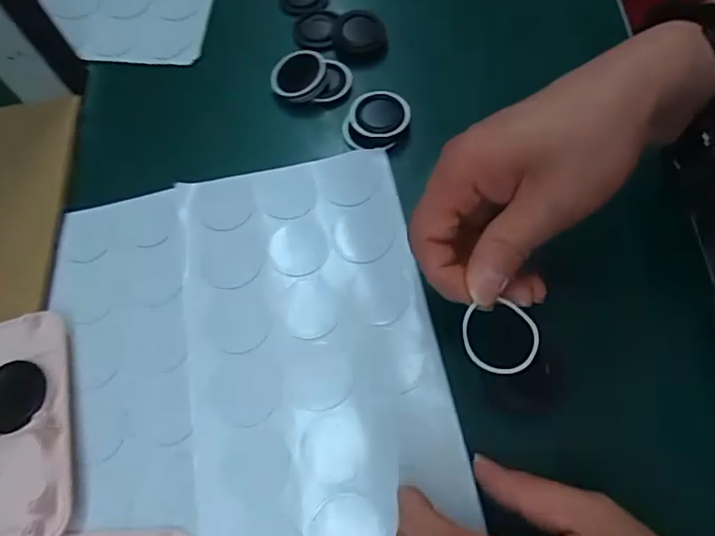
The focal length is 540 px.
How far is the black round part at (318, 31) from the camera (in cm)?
41.4
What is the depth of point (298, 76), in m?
0.382
